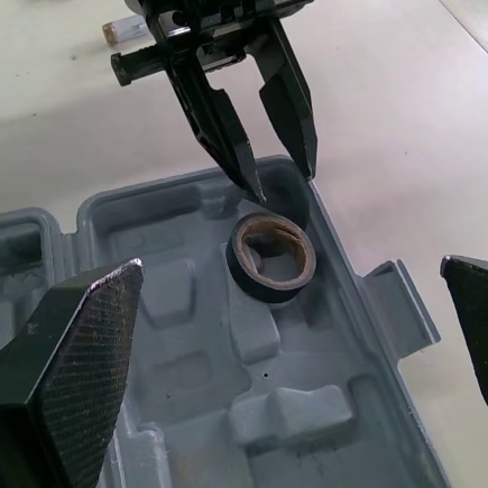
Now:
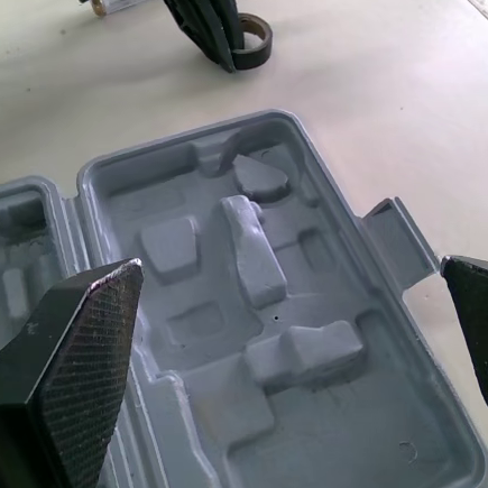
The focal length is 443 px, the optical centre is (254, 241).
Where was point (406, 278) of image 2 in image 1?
[403, 346]
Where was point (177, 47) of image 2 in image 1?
hidden
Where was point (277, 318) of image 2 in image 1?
[267, 375]
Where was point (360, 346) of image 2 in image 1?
[350, 414]
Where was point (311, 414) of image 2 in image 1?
[293, 482]
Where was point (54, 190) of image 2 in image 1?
[53, 223]
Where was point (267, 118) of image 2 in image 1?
[274, 164]
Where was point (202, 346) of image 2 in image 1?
[188, 398]
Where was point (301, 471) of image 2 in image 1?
out of view
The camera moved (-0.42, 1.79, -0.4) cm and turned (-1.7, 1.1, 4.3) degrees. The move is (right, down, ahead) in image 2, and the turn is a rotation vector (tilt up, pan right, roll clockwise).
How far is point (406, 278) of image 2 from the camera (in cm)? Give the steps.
Match in image 1: (403, 346)
Lens distortion: small
With the camera's turn undone = (403, 346) rotated by (1.7, -1.1, -4.3) degrees = (400, 321)
Parallax in y = 321 - 278 = 43 px
Pixels from centre = 321 - 241 = 80 px
Depth = (focal length * move down - pixels from centre * move ahead) / parallax = (443 * 1.79 - 80 * (-0.4)) / 43 = (792.97 - (-32)) / 43 = 824.97 / 43 = 19.2 cm
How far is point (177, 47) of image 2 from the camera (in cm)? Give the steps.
Match in image 1: hidden, so can't triangulate
Depth by eye: about 29.3 cm
